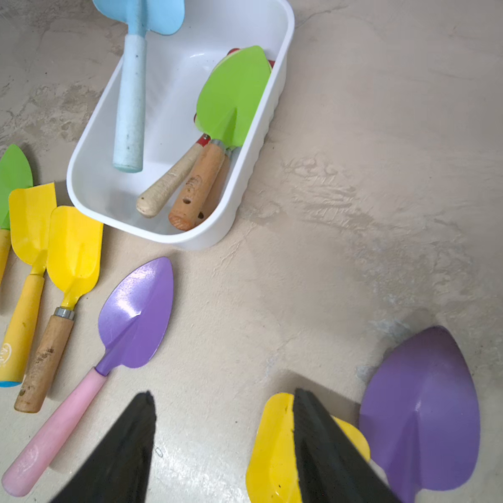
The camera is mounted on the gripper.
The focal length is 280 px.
If the wrist turned the camera toward the purple shovel at pixel [135, 311], would it be turning left or right?
left

Sweeping sideways from the photo's centre, which direction gets you to the light-blue shovel at pixel [157, 16] before you hit the edge, left or right?
left

If the camera turned toward the light-blue shovel at pixel [157, 16] and badly overshot, from which edge of the view would the light-blue shovel at pixel [157, 16] leave, left or right?
right

